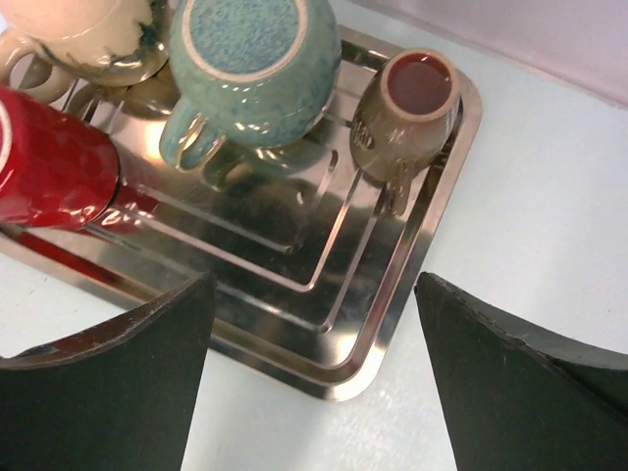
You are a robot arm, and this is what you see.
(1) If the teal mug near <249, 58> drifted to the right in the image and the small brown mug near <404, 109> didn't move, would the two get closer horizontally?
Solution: yes
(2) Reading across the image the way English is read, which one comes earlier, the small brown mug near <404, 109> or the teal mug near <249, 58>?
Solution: the teal mug
